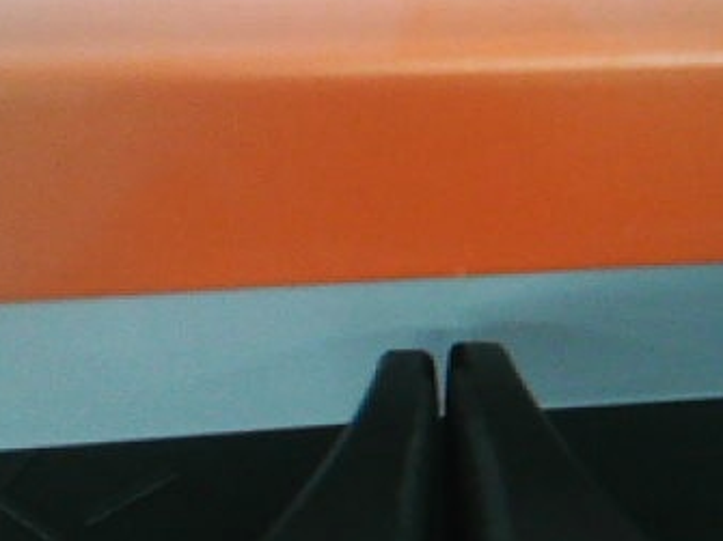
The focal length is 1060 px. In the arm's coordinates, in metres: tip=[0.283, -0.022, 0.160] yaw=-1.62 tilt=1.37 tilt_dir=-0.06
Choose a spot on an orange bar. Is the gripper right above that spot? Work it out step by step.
Orange bar: pixel (465, 126)
Going straight down, the gripper lands at: (446, 425)
Error right in the image ≈ -0.001 m
Error up in the image ≈ -0.002 m
Image right, in the arm's axes = (cos(yaw), sin(yaw)) = (cos(-1.62), sin(-1.62)) = (-0.049, -0.999)
Image up, in the arm's axes = (-sin(yaw), cos(yaw)) = (0.999, -0.049)
Move = error right · image right + error up · image up = -0.001 · (-0.049, -0.999) + (-0.002) · (0.999, -0.049) = (-0.002, 0.001) m
Target = tip + move = (0.283, -0.022) + (-0.002, 0.001) = (0.281, -0.021) m
Distance to move = √((-0.002)² + 0.001²) = 0.002 m
Lined up (within 0.02 m)? 0.002 < 0.02, so yes
